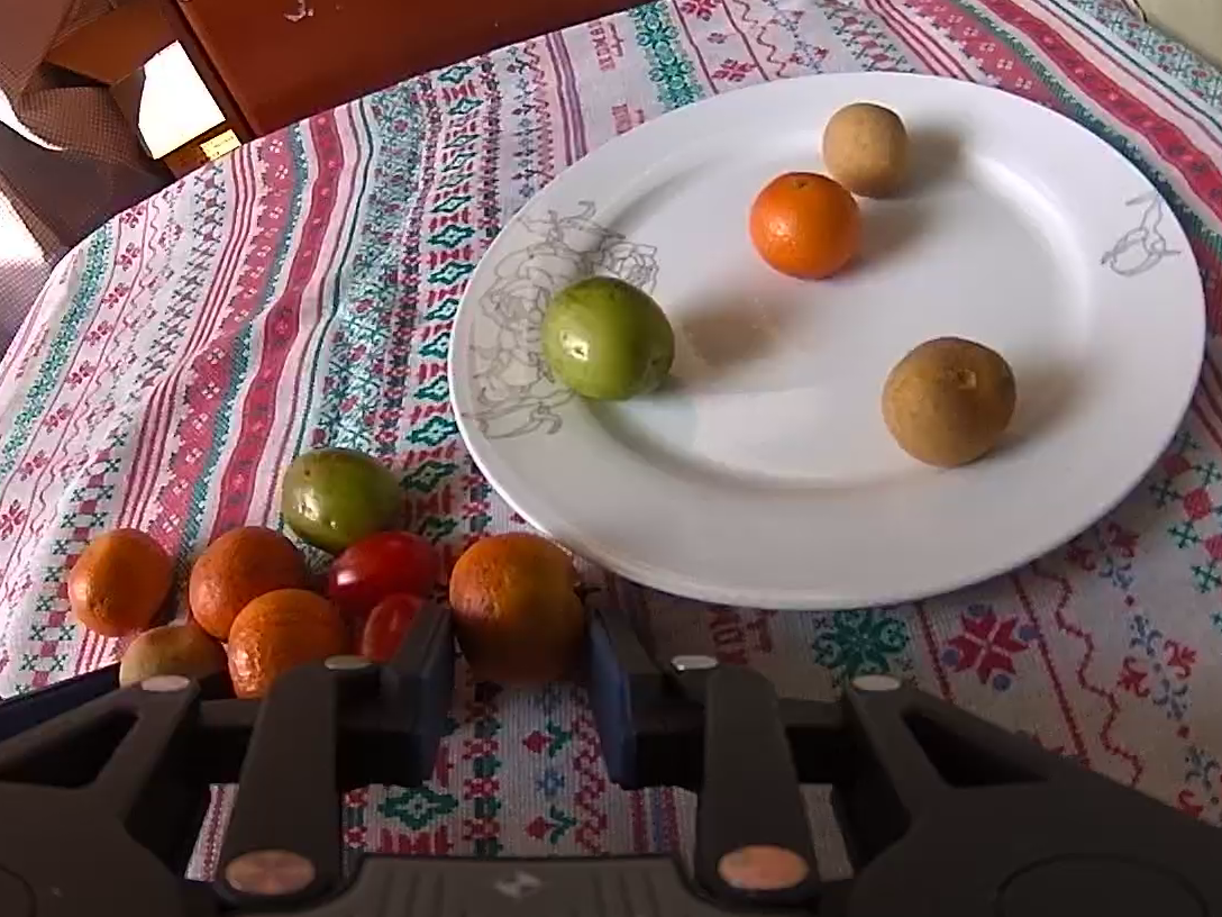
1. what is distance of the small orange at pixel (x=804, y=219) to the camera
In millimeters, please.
The depth is 202 millimeters.
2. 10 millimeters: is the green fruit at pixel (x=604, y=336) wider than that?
yes
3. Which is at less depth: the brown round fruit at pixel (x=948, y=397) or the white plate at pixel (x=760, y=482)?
That's the brown round fruit.
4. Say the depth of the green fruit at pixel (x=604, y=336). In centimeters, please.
About 19.3 centimeters from the camera.
